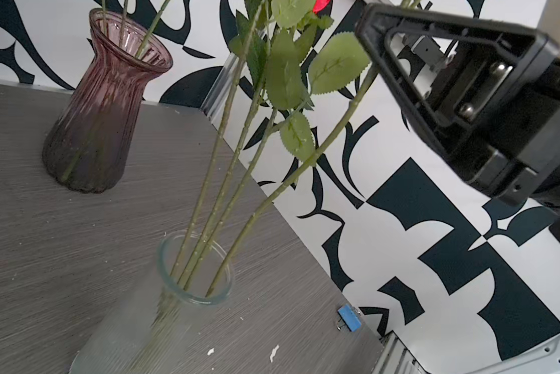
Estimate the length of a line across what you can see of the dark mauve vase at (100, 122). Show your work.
Actual span ≈ 22.7 cm
Edges: (77, 190), (136, 23)
Span in the image = √((136 − 77)² + (190 − 23)²) = 177 px
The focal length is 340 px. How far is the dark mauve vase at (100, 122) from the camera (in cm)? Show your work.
Distance = focal length × actual span ÷ span in the image = 340 × 22.7 ÷ 177 = 43.6 cm
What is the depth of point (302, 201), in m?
0.861
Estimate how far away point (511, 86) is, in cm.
16.3
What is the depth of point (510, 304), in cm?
67.8
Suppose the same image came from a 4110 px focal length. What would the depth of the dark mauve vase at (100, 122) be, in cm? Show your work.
Distance = focal length × actual span ÷ span in the image = 4110 × 22.7 ÷ 177 = 527.1 cm
